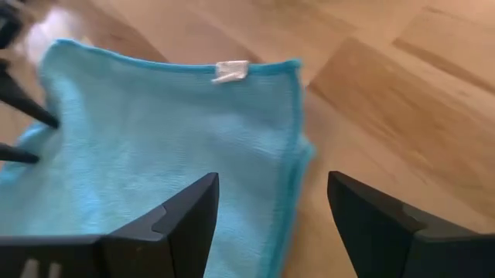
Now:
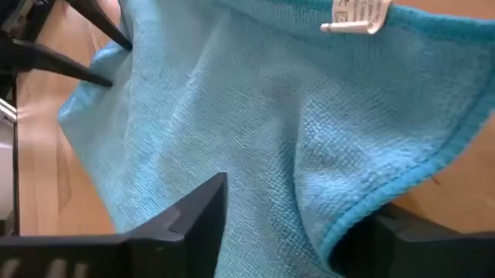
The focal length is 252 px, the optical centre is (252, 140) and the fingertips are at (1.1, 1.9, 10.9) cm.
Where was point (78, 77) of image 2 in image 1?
[4, 158]
